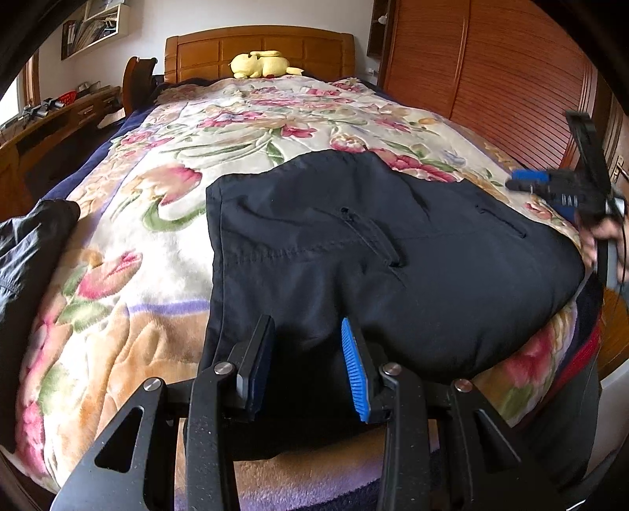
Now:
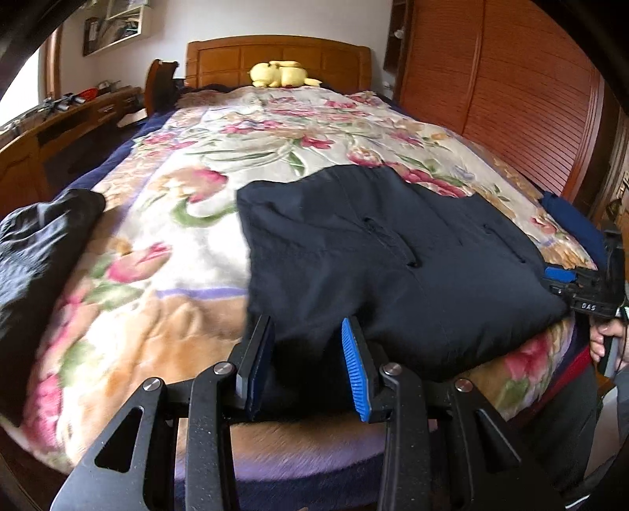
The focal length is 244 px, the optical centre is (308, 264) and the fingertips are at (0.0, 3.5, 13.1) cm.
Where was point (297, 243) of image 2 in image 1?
[266, 245]
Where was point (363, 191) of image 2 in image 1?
[341, 179]
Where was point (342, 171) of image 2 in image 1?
[318, 158]
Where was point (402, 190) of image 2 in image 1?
[385, 176]
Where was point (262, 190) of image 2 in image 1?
[232, 184]
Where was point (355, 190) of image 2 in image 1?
[332, 177]
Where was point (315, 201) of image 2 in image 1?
[288, 193]
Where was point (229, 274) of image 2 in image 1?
[199, 283]
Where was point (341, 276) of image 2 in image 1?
[316, 282]
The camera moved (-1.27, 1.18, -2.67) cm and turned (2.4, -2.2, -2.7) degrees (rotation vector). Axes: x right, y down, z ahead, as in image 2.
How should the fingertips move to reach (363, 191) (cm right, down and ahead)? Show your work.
Match in image 1: (341, 179)
Lens distortion: small
With the camera's turn undone = (341, 179) rotated by (-2.4, 2.2, 2.7) degrees = (354, 192)
Parallax in x = 354 - 363 = -9 px, too small to triangulate
Estimated depth ≈ 28.4 cm
Right of the camera ≈ 6.7 cm
Down from the camera ≈ -8.9 cm
From the fingertips = (right, down, depth) - fingertips = (6.7, -8.9, 28.4) - (0.0, 3.5, 13.1) = (6.7, -12.4, 15.3) cm
Would closing now pinch that exact spot? no
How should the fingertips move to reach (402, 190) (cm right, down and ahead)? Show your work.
Match in image 1: (385, 176)
Lens distortion: small
With the camera's turn undone = (385, 176) rotated by (-2.4, 2.2, 2.7) degrees = (398, 190)
Parallax in x = 398 - 402 = -4 px, too small to triangulate
Estimated depth ≈ 29.8 cm
Right of the camera ≈ 12.5 cm
Down from the camera ≈ -9.9 cm
From the fingertips = (right, down, depth) - fingertips = (12.5, -9.9, 29.8) - (0.0, 3.5, 13.1) = (12.5, -13.4, 16.7) cm
Would closing now pinch that exact spot? no
